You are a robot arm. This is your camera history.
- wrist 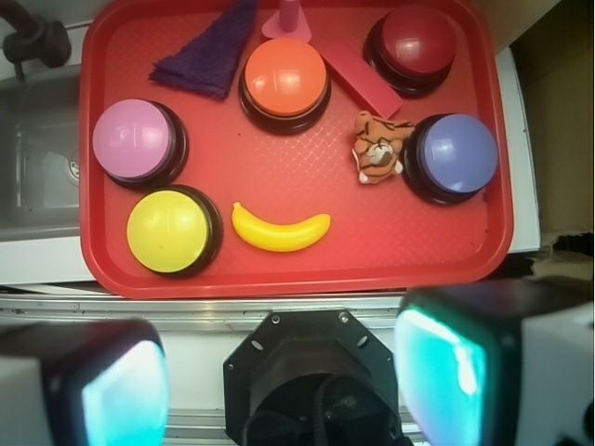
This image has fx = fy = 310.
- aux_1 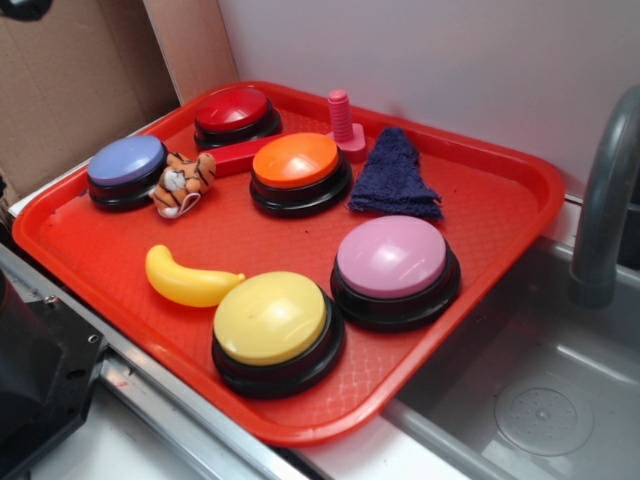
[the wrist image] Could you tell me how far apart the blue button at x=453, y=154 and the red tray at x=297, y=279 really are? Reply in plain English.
Straight line: 6.8 inches.

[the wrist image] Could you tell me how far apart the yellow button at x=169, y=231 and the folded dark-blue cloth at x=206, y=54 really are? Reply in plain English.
The distance is about 6.8 inches.

